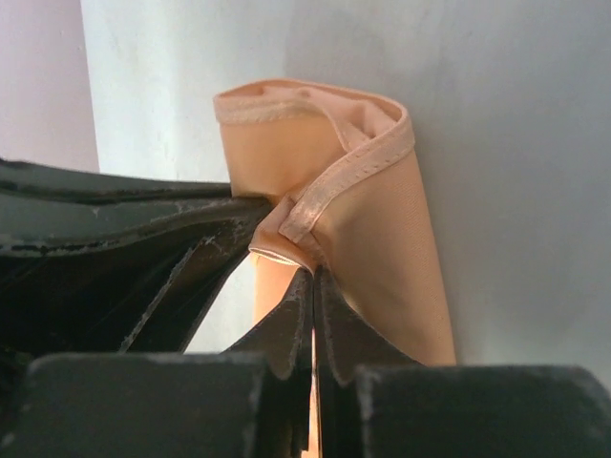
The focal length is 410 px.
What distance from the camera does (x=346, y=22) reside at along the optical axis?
0.408 ft

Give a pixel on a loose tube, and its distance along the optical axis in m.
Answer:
[368, 210], 0.113 m

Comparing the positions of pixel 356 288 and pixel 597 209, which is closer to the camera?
pixel 597 209

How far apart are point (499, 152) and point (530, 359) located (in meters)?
0.053

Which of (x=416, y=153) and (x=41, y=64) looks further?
(x=41, y=64)

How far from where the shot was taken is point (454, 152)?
106 mm

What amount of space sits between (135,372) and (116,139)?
0.354 meters

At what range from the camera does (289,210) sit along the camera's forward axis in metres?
0.129

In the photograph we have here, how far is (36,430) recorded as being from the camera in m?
0.030

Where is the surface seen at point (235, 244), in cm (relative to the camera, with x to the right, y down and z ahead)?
(-2.3, 0.5, 13.9)

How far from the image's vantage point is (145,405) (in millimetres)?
31

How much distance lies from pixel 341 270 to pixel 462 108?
5.5cm

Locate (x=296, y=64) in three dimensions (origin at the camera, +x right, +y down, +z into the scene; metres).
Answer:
(-0.003, -0.059, 0.147)

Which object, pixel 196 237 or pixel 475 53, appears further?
pixel 196 237

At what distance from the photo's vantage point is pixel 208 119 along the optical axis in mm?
209

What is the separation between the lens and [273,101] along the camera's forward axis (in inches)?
4.81

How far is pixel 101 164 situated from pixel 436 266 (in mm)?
384

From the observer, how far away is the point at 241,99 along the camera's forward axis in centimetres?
12.7
